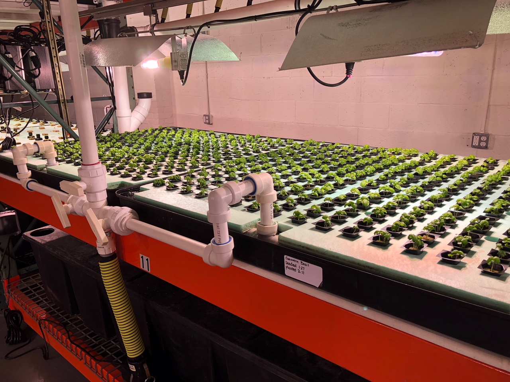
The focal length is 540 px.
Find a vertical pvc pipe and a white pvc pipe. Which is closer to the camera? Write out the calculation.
Vertical pvc pipe: at (122, 98), depth: about 314.5 cm
White pvc pipe: at (167, 237), depth: about 158.0 cm
Depths: 158.0 < 314.5
Answer: white pvc pipe
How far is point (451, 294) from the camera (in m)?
1.20
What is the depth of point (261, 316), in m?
1.48
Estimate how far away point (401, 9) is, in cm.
128.1
